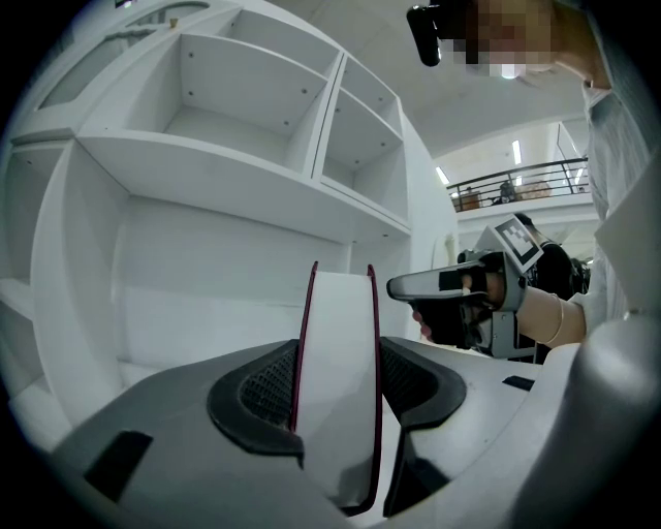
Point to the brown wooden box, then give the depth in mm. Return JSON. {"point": null, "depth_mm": null}
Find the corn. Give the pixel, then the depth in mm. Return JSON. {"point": null, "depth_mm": null}
